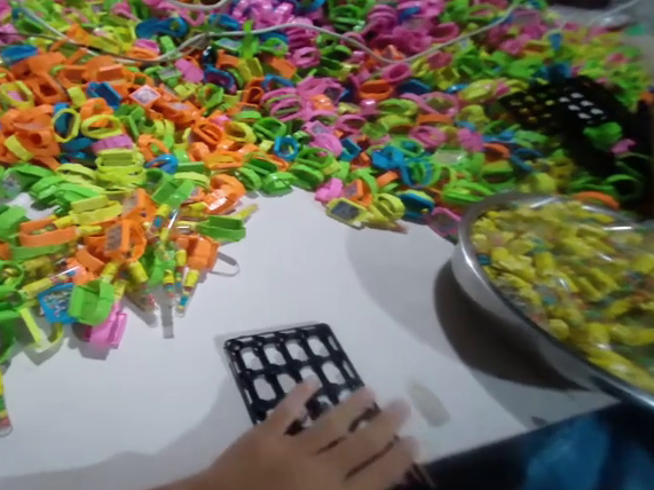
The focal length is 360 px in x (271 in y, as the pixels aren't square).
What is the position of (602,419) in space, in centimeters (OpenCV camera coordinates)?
(54.7, 50.4, 109.4)

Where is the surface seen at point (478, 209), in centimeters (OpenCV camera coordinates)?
(17.5, -6.2, 57.3)

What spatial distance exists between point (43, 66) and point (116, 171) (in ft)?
0.848

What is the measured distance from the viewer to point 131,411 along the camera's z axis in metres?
0.274

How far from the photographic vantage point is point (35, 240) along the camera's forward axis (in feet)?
0.880

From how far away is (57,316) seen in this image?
0.276 meters

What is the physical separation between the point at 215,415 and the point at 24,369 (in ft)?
0.591

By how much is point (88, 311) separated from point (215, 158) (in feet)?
1.222

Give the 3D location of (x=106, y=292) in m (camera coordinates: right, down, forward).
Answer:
(-0.195, 0.060, 0.287)

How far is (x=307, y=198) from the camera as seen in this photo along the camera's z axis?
59.2cm

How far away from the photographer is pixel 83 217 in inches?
12.21

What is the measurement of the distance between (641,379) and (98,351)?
18.94 inches

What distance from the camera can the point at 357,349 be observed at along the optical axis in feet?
1.390

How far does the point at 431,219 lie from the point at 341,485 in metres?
0.489

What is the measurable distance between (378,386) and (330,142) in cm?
46.7

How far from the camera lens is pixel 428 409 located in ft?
1.360

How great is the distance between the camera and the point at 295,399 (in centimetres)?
31.5

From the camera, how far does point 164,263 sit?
35.0cm
